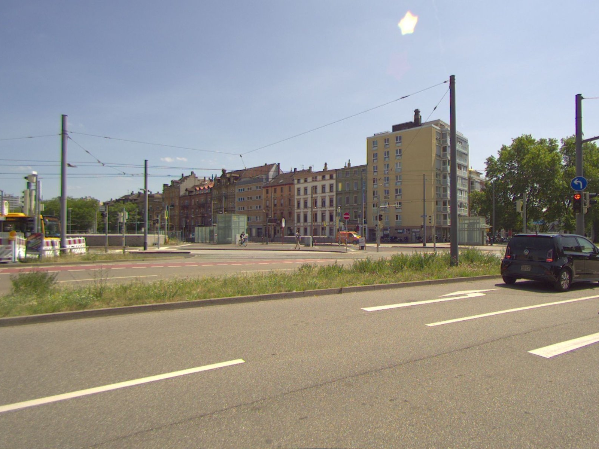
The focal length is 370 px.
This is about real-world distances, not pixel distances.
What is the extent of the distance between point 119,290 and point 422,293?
6.52 m

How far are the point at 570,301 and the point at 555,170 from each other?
69609 millimetres

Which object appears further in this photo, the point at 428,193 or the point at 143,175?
the point at 428,193

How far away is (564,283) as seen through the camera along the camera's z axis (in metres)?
9.79

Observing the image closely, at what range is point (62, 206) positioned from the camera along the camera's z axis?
19.6 metres

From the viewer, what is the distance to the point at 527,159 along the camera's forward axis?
63.0m

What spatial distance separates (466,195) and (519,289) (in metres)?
69.2

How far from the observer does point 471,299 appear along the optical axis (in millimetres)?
7586

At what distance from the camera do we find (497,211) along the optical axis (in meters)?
66.6

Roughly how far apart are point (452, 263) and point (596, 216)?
78.9 metres

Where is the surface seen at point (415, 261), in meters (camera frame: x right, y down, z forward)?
(4.18, 1.29, 12.98)

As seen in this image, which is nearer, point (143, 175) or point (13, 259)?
point (13, 259)

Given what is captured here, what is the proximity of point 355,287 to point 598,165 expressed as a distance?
80630 millimetres

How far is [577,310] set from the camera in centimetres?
665

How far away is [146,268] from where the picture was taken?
1402 centimetres

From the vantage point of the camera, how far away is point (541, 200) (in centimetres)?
6897

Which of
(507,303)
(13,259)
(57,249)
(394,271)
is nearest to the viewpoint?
(507,303)

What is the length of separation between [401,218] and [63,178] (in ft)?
216

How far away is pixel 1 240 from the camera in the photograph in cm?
1560

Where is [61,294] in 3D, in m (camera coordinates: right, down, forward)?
(-4.38, 1.25, 7.11)

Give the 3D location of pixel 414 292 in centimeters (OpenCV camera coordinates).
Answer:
(272, 154, 851)

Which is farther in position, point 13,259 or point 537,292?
point 13,259

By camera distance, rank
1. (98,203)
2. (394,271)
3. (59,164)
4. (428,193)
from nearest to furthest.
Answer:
1. (394,271)
2. (59,164)
3. (98,203)
4. (428,193)
